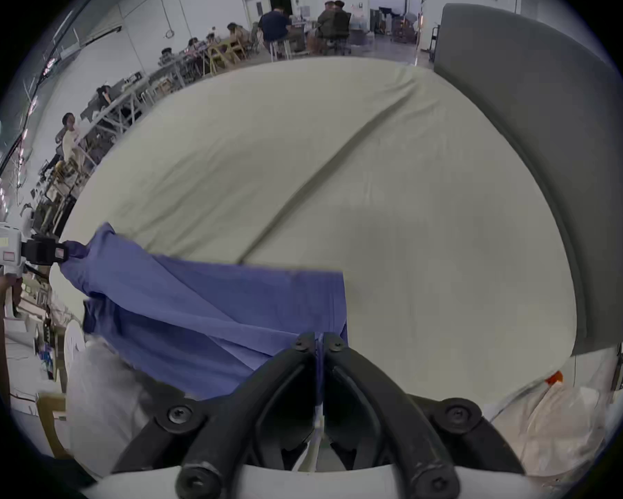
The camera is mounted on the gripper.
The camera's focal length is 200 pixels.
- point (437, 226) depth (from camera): 25.6 centimeters
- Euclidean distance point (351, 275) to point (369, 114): 40.9 centimeters
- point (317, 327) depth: 22.3 centimeters
